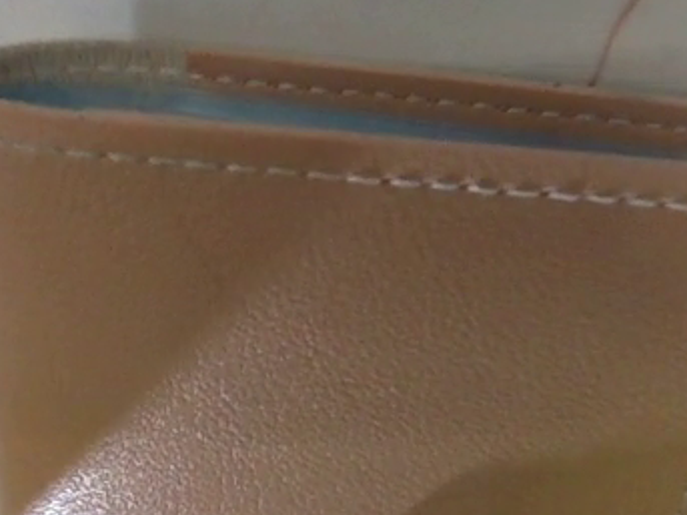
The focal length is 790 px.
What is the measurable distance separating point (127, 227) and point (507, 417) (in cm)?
3.5

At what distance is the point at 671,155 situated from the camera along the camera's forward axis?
0.07 meters

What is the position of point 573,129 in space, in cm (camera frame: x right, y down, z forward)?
(2.0, -1.1, 7.2)

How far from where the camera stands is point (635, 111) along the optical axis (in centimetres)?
7.1

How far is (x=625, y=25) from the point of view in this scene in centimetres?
7.1

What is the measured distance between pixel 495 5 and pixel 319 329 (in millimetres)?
33

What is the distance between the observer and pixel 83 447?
69mm

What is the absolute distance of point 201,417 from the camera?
2.63 inches

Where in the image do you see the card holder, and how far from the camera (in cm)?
[377, 377], 6.5 cm

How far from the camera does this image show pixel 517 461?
0.227ft

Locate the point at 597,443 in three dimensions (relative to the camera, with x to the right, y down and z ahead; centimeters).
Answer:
(2.2, 1.6, 6.9)

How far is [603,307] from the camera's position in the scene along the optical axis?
6.3 cm

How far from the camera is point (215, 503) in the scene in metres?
0.07
